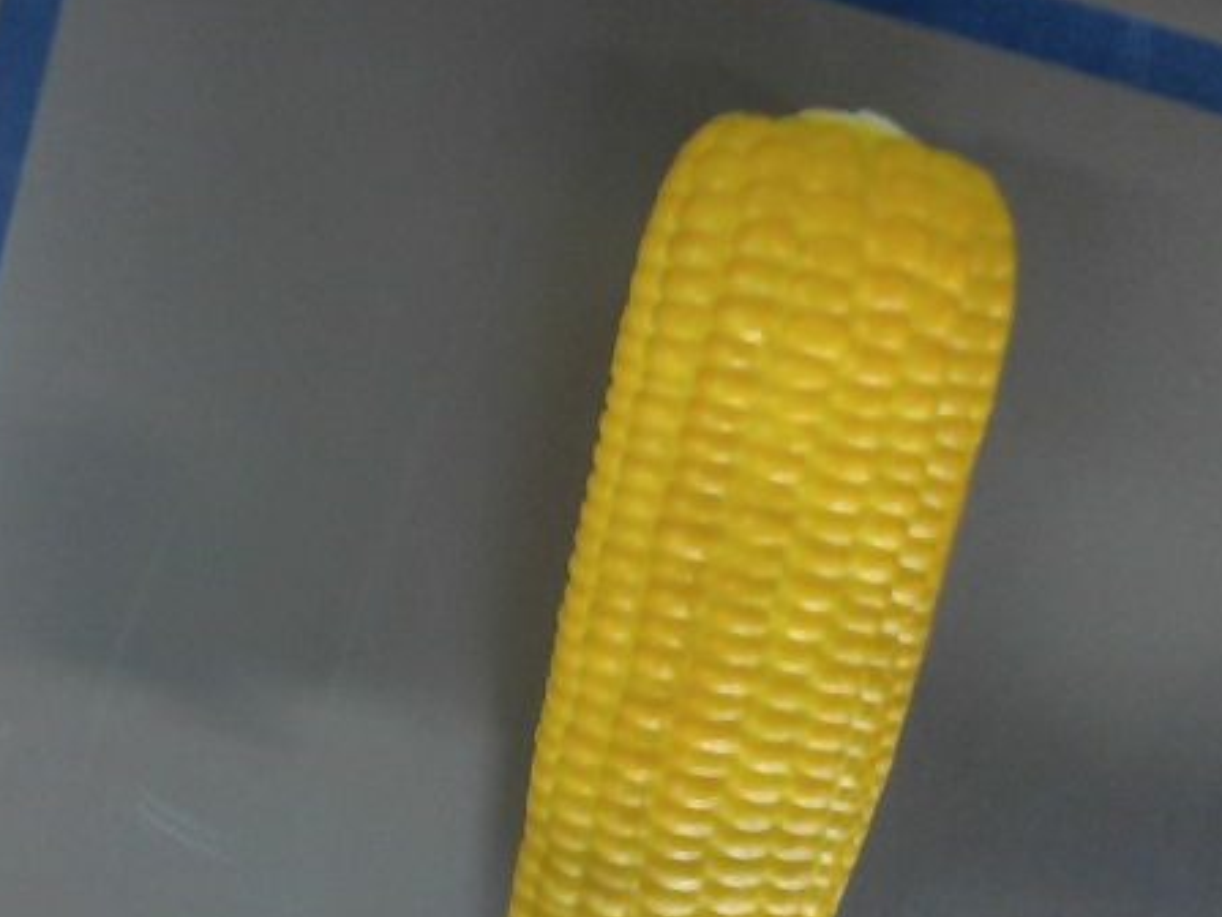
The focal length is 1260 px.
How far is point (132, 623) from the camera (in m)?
0.206
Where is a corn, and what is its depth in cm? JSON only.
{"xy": [822, 285], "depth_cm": 14.8}
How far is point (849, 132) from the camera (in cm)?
15.3
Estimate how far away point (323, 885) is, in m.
0.210
